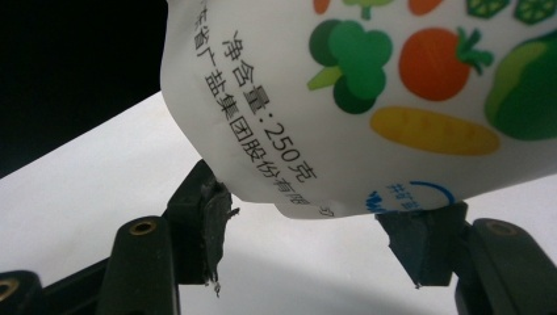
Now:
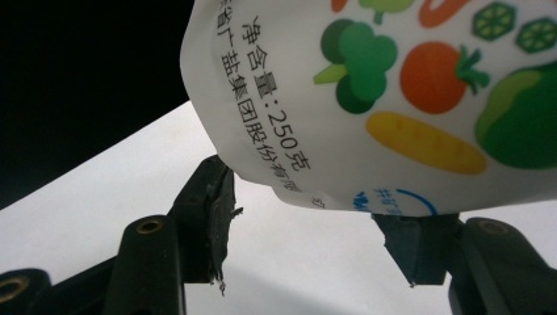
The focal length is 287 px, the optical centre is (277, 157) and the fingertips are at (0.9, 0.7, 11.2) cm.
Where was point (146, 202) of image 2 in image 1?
[128, 182]
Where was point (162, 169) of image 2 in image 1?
[145, 150]
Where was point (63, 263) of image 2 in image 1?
[40, 242]
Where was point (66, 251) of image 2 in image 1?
[42, 231]
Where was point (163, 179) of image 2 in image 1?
[147, 159]
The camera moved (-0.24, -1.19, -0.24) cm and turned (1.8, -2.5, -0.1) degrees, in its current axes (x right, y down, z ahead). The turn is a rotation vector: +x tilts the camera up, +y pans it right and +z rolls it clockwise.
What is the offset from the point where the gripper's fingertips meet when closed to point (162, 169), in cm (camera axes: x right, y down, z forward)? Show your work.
Match in image 1: (145, 150)
Lens distortion: small, but the point shifts too little to triangulate reliably
Estimated depth ~ 31.4 cm
Right of the camera = (x - centre x) * depth / focal length = (162 - 277) * 31.4 / 287 = -12.6 cm
Down from the camera = (y - centre y) * depth / focal length = (169 - 157) * 31.4 / 287 = 1.3 cm
Offset = (right, down, depth) - fingertips = (-12.6, 1.3, 31.4) - (0.9, 0.7, 11.2) = (-13.5, 0.6, 20.2) cm
Between the fingers? no
